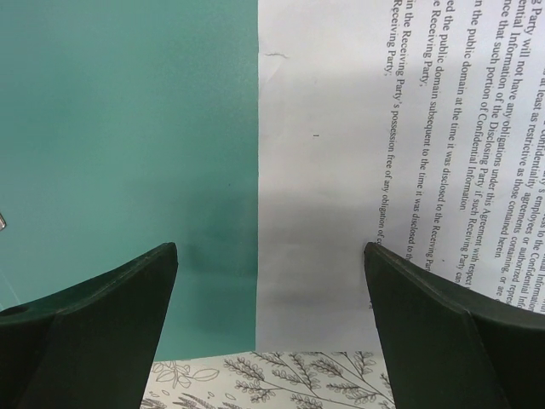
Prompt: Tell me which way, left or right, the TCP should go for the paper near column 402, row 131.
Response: Right

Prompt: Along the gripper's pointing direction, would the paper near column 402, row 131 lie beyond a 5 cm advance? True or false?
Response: False

